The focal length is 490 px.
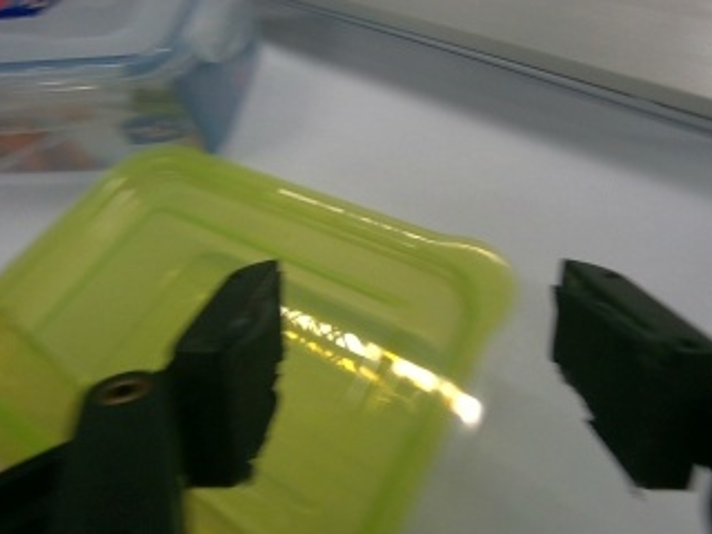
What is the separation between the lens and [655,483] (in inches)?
2.81

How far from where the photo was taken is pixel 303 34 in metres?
0.310

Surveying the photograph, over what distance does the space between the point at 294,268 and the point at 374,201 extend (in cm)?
4.9

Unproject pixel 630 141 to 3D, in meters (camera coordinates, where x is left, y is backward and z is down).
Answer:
(-0.129, -0.220, -0.059)

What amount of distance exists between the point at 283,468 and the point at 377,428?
0.035 meters

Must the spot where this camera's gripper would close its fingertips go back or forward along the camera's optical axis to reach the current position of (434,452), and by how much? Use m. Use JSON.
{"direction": "forward", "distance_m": 0.049}

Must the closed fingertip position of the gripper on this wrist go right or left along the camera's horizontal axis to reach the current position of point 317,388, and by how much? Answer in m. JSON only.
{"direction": "left", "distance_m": 0.028}

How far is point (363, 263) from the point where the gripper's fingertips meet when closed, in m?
0.096

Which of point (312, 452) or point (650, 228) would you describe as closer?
point (312, 452)

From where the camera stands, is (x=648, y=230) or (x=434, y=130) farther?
(x=434, y=130)

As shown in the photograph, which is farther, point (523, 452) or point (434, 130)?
point (434, 130)

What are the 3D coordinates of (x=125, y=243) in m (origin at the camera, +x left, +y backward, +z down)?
(0.110, -0.236, -0.011)

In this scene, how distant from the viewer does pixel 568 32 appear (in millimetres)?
248

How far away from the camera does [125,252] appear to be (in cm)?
23.3

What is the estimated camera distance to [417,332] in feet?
0.608

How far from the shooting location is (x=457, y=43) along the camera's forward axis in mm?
267

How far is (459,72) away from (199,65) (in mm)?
137

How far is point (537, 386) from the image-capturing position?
0.167 m

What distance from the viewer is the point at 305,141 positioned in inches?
10.01

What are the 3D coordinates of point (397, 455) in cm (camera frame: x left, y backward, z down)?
(-1.4, -16.3, 6.4)

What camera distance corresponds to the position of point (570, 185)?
0.211 m

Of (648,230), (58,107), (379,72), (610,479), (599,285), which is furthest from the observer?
(379,72)

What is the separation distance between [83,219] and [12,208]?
0.159 ft

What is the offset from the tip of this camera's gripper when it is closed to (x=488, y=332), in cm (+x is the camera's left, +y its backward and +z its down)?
(-3.6, -6.8, 1.8)

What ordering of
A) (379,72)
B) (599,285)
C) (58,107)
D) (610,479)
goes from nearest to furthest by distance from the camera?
(599,285), (610,479), (58,107), (379,72)

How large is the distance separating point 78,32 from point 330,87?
12.3 centimetres

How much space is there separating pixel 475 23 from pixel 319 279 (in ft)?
0.567
